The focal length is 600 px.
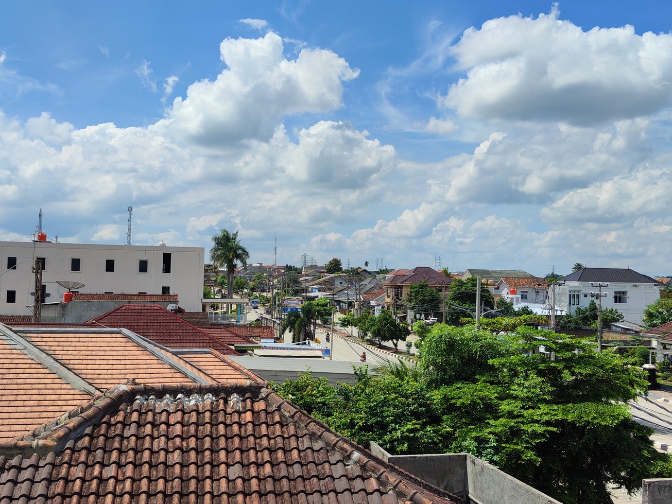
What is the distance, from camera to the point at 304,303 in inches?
2577

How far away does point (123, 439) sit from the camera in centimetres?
689

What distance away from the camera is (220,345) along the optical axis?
23763 mm

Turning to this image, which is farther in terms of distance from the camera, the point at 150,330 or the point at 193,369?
the point at 150,330

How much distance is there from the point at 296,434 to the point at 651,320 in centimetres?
6612

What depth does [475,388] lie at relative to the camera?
16131 mm

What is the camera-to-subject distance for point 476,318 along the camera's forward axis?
24.9 meters

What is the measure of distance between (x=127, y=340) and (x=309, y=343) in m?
30.2

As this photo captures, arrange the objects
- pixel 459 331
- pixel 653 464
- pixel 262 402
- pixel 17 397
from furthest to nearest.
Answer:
1. pixel 459 331
2. pixel 653 464
3. pixel 17 397
4. pixel 262 402

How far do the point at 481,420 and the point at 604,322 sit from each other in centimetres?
6660

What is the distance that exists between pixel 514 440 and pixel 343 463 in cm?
864

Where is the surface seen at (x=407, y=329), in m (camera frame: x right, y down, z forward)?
(7.47, 8.13, 62.70)

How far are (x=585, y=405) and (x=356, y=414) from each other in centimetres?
562

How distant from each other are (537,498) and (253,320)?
7047cm

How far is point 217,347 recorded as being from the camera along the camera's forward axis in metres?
23.4

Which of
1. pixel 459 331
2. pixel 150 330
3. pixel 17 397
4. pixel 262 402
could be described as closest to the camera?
pixel 262 402

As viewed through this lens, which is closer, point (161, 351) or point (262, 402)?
point (262, 402)

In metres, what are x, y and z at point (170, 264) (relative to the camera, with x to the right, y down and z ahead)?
(-13.34, 1.01, 48.49)

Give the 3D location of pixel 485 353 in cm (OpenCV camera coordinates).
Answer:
(436, 296, 1749)

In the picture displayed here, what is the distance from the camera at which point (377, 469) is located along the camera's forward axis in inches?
267

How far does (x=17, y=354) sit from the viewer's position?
11077mm

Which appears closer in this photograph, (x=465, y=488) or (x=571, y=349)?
(x=465, y=488)

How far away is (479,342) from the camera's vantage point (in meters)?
17.5
